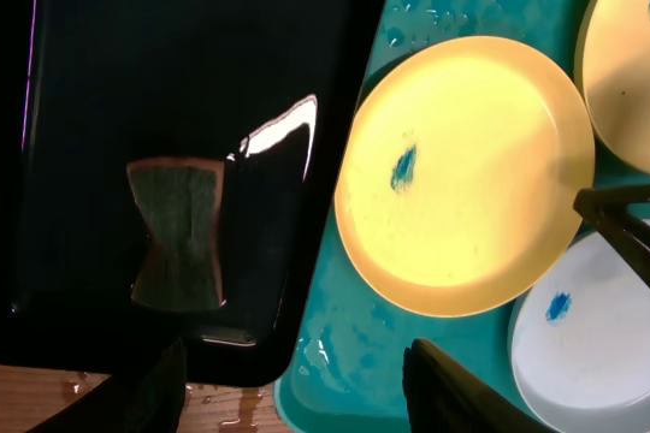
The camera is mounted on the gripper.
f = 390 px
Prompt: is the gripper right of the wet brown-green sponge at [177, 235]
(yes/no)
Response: Yes.

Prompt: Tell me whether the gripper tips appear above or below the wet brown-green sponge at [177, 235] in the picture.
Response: Below.

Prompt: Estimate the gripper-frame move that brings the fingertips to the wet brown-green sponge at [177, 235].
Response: Left by 7.0 cm; down by 3.8 cm; forward by 13.0 cm.

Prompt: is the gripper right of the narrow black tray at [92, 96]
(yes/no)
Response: Yes.

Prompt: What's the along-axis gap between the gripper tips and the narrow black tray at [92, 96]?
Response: 16.3 cm.

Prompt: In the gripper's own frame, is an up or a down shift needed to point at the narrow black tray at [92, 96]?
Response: Up.

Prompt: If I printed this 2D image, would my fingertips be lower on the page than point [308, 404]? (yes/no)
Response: No.

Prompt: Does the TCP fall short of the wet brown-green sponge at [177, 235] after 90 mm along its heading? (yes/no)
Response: Yes.

